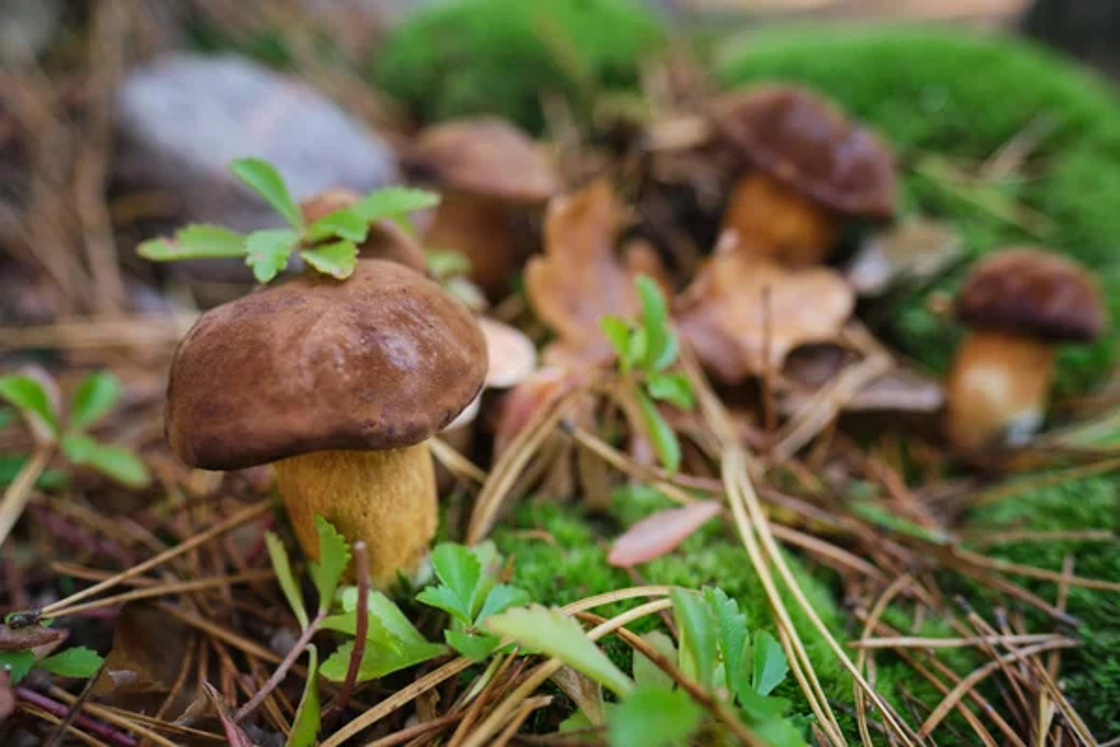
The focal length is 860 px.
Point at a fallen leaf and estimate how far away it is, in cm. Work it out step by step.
Pixel: (585, 269)
Edges: (579, 355), (592, 183)
Size in the image = sqrt((592 - 579)**2 + (355 - 183)**2) = 172 px
Actual size ~ 5.7 cm
Distance = focal length * actual size / size in the image = 860 * 5.7 / 172 = 28.5 cm
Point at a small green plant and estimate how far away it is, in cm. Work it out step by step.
Pixel: (297, 234)
Edges: (137, 249), (435, 204)
Size in the image = sqrt((435 - 137)**2 + (249 - 204)**2) = 301 px
Actual size ~ 6.6 cm
Distance = focal length * actual size / size in the image = 860 * 6.6 / 301 = 18.9 cm
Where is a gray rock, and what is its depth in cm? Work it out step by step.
Pixel: (232, 126)
Edges: (120, 118), (396, 163)
Size in the image = sqrt((396 - 120)**2 + (163 - 118)**2) = 280 px
Actual size ~ 12.0 cm
Distance = focal length * actual size / size in the image = 860 * 12.0 / 280 = 36.9 cm
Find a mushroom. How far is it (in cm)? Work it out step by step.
Pixel: (331, 402)
Edges: (178, 353), (435, 432)
Size in the image = sqrt((435 - 178)**2 + (432 - 353)**2) = 269 px
Actual size ~ 5.2 cm
Distance = focal length * actual size / size in the image = 860 * 5.2 / 269 = 16.6 cm
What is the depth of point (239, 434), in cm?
15.6
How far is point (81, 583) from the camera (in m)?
0.214
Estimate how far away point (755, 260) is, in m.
0.317
